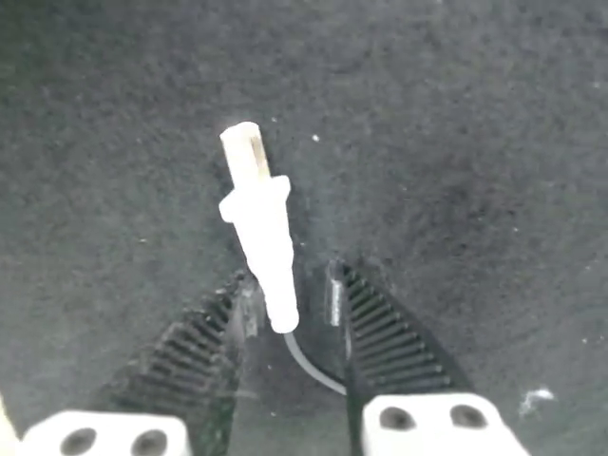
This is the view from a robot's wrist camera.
I'm checking: the surface at 355,132 further than 6.6 cm from the camera? Format: JSON Answer: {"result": true}
Compute the depth of the white plug near 258,223 in camera coordinates. In cm, please. Format: JSON Answer: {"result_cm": 11}
Let me know the depth of the surface at 237,39. In cm, please. Format: JSON Answer: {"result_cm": 10}
Depth comparison between the surface at 42,379 and the surface at 184,105: which is farther? Format: JSON Answer: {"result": "surface at 42,379"}
